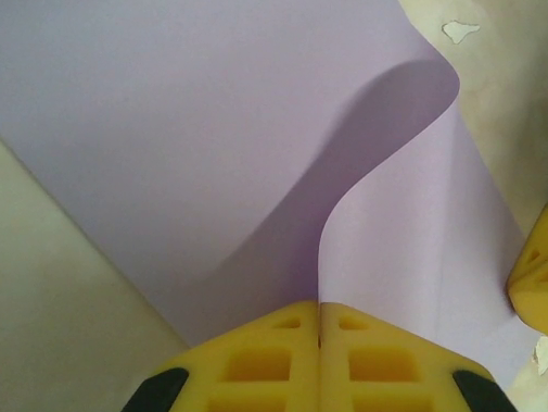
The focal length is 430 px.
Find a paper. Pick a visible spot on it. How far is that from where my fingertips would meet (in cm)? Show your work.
Where the fingertips would meet: at (319, 325), depth ≈ 9.4 cm
Paper: at (201, 72), depth ≈ 9.3 cm
Ahead = object depth - fingertip depth = 9.3 - 9.4 = -0.1 cm
Right of the fingertips ≈ -2.6 cm
Down from the fingertips ≈ -5.5 cm
Distance = sqrt(ahead^2 + right^2 + down^2) = sqrt((-0.1)^2 + (-2.6)^2 + (-5.5)^2) = 6.1 cm
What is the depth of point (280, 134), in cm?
10.2
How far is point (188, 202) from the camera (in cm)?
9.1
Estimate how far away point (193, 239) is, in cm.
9.1
